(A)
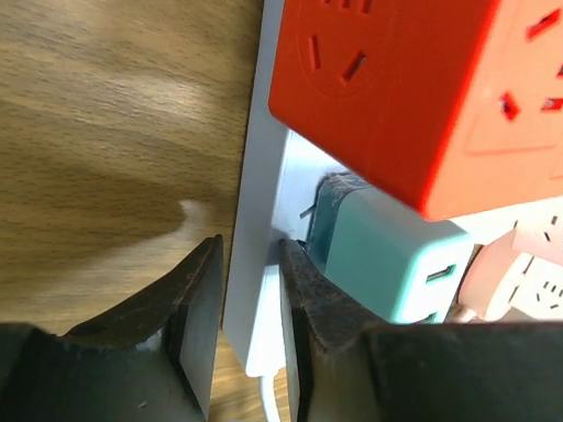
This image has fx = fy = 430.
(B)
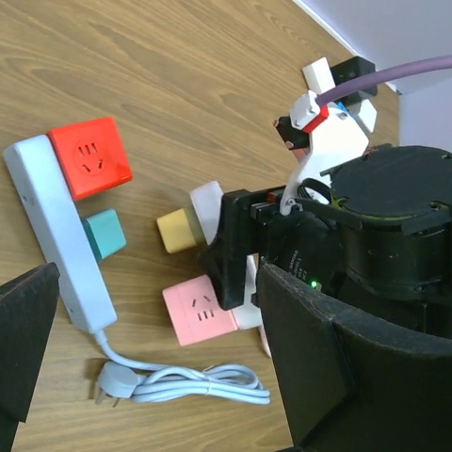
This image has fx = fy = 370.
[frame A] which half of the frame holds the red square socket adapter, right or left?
Right

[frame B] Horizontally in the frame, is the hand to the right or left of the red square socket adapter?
Right

